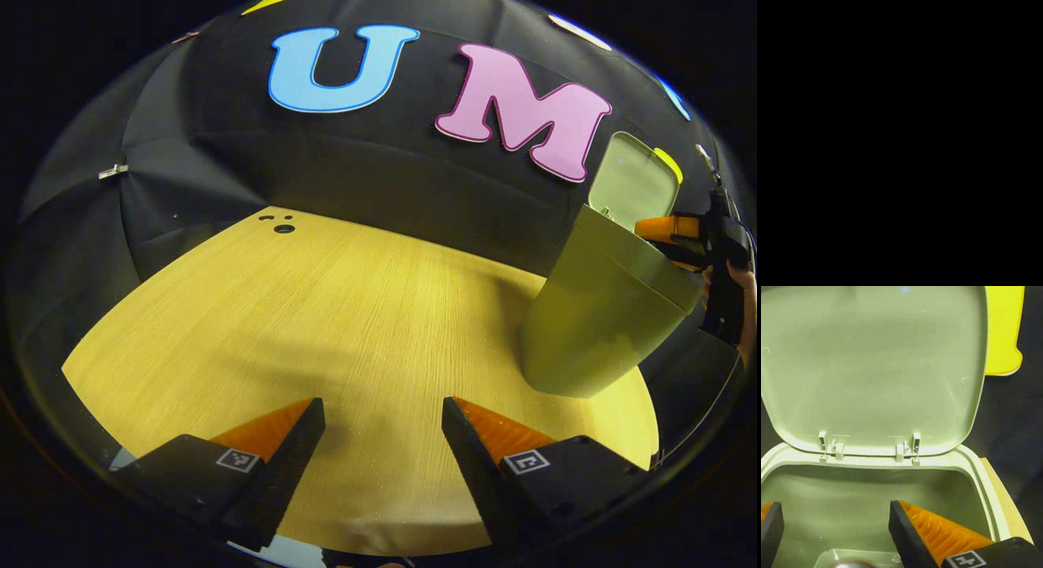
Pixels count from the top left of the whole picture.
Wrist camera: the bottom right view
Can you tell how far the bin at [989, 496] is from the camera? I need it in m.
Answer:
0.154m
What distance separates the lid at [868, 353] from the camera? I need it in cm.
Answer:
16.1cm
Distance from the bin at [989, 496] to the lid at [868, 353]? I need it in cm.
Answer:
14.9cm
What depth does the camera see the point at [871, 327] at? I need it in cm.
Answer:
14.9cm
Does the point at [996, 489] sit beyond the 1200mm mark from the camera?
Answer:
No
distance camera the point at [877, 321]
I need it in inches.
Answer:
5.8in
